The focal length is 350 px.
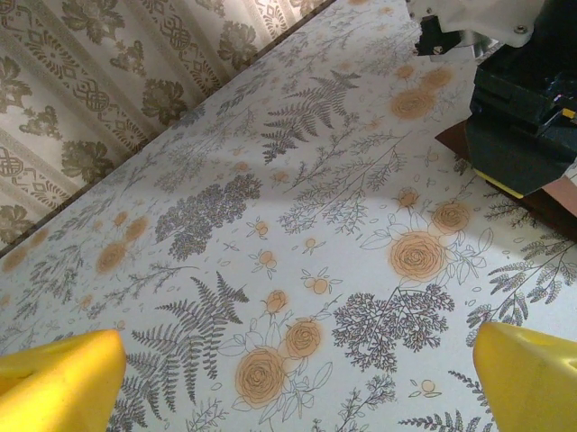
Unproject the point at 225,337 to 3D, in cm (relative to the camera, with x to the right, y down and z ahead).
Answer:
(-5.4, 9.9, 28.7)

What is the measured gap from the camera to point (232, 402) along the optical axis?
0.255 meters

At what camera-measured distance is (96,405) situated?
3.27 inches

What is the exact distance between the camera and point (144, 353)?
0.307m

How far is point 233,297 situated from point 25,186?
0.380m

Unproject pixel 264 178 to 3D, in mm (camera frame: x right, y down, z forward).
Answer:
(-29, -41, 377)

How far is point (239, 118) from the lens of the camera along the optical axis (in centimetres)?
45.9

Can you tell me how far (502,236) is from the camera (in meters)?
0.250

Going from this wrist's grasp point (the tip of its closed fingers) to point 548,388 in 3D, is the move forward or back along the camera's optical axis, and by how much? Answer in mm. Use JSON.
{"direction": "back", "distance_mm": 26}

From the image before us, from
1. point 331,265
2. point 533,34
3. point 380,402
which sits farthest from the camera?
point 331,265

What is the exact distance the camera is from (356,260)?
28.3 centimetres

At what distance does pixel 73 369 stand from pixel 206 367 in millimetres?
221

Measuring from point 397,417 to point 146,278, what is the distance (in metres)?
0.264

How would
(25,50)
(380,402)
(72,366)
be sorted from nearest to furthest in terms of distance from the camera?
(72,366), (380,402), (25,50)

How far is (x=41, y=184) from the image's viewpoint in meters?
0.489

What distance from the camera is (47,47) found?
0.415m

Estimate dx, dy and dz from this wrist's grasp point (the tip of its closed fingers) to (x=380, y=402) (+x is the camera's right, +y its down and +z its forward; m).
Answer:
(0.054, 0.084, 0.127)

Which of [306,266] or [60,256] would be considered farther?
[60,256]

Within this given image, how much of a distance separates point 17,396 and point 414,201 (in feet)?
0.918

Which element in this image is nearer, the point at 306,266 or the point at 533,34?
the point at 533,34

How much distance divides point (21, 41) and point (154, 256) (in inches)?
11.70

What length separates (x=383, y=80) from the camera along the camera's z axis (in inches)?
15.58

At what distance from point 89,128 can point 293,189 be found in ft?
1.073

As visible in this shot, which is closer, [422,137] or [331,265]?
[331,265]

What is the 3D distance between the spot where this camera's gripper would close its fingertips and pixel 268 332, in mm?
192

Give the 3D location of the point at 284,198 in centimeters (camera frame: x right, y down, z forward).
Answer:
(-0.7, -1.8, 35.0)

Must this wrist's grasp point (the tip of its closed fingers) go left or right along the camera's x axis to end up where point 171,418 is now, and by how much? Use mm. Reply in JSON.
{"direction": "left", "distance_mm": 93}
